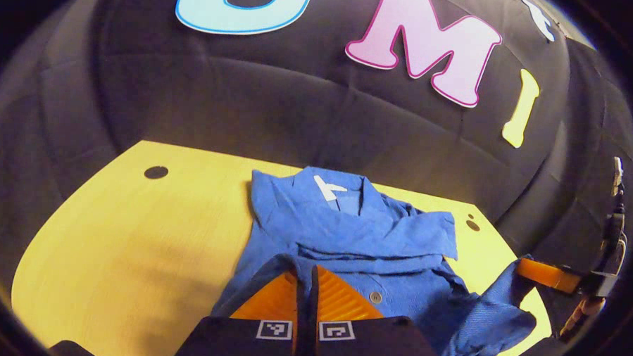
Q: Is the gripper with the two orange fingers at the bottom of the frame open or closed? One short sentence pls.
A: The gripper looks closed, or very nearly so.
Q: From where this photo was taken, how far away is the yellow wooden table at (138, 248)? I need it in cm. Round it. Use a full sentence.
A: The yellow wooden table at (138, 248) sits 23 cm from the camera.
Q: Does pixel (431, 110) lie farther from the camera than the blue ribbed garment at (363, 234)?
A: Yes
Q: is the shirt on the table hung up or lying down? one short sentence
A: It's lying down on the table.
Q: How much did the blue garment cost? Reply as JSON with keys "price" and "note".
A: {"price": null, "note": "can't tell the price from the photo"}
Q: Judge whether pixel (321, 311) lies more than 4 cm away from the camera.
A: Yes
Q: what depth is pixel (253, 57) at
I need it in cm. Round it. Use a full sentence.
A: Measured from the camera, pixel (253, 57) is 40 cm away.
